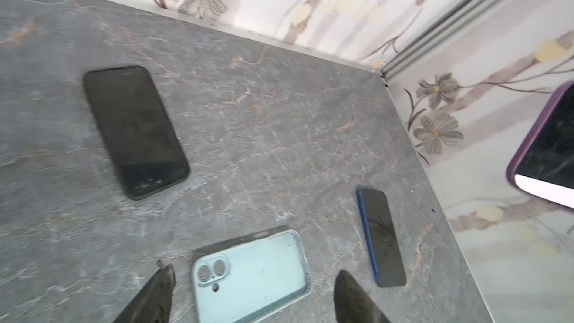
**Question:** On which side, left or right, of the fingers is the black phone? Use a full sentence.
**Answer:** The side of the gripper that the black phone is on is the left.

**Question:** Given the gripper's current pointing direction, how far ahead of the fingertips is the black phone? Use a full sentence.
**Answer:** Measured along the approach axis, the fingertips are short of the black phone by 198 mm.

